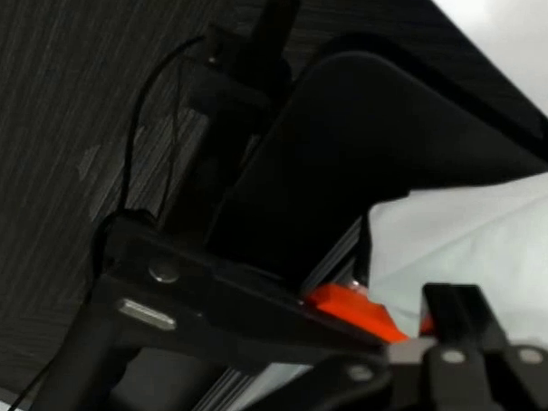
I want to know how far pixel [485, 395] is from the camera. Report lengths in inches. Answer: It's roughly 4.2 in from the lens.
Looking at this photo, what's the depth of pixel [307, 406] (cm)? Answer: It's 10.8 cm away.
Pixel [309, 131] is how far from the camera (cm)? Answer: That's 23.5 cm.
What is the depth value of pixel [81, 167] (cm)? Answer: 129.1 cm or so.
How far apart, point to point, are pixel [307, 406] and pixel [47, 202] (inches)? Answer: approx 52.5 in
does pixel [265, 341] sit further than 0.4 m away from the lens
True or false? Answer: False
